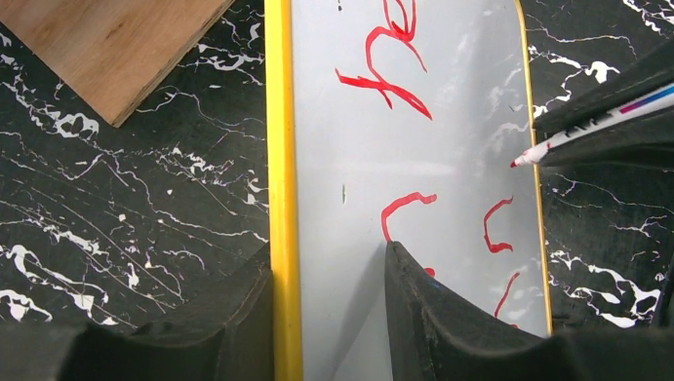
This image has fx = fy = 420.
Which sits in front relative to the camera, point (527, 305) or point (337, 192)?

Point (337, 192).

From this vantage point, how far off is point (46, 201)? No need to be exact.

38 cm.

Is point (605, 2) nearer the camera than point (318, 210), or is it the reverse?

Point (318, 210).

please estimate depth for point (397, 258)
No need to be exact.

12 cm.

Find the depth of point (137, 174). No need to be exact.

38 cm.

Next, the distance between point (318, 210) and point (397, 258). No need to be exact.

3 cm.

